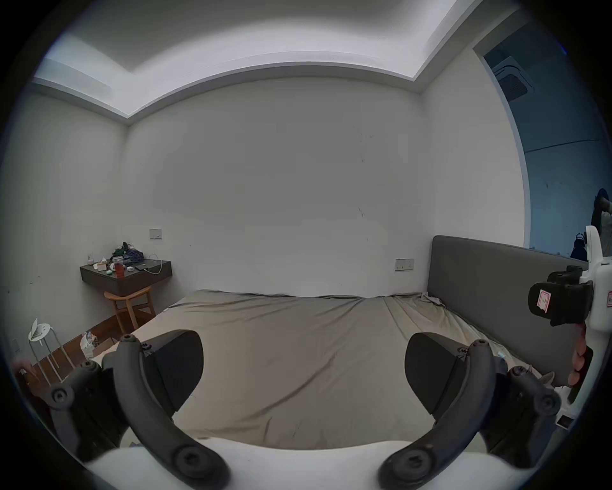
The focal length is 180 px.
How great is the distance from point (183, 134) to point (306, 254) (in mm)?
1565

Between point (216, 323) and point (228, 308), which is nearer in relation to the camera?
point (216, 323)

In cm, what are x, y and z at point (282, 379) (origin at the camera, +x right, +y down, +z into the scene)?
(-8.9, 49.9, 55.3)

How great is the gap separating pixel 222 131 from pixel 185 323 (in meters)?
1.449

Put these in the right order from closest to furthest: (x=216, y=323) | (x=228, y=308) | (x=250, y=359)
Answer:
1. (x=250, y=359)
2. (x=216, y=323)
3. (x=228, y=308)

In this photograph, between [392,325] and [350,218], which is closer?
[392,325]

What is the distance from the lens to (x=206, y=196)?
1.277m

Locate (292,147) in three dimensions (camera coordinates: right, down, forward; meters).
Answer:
(-0.102, -0.734, 1.226)

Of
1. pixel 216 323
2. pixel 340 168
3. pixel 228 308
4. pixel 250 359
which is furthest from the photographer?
pixel 340 168

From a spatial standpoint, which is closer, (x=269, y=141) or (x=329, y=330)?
(x=329, y=330)

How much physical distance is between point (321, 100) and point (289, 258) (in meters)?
1.309

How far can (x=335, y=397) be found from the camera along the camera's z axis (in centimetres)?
46.8

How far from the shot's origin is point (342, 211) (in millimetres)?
1282

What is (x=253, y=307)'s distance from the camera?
1.146m

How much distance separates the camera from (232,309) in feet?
3.562

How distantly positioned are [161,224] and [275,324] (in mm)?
1363

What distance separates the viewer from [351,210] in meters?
1.279

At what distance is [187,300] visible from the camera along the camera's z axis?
1133mm

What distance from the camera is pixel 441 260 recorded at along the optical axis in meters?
1.133

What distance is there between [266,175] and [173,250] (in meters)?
1.047

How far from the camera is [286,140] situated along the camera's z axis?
121.9 centimetres

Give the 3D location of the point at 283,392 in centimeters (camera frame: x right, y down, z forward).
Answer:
(-7.8, 50.7, 49.0)

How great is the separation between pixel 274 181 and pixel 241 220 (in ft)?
1.259
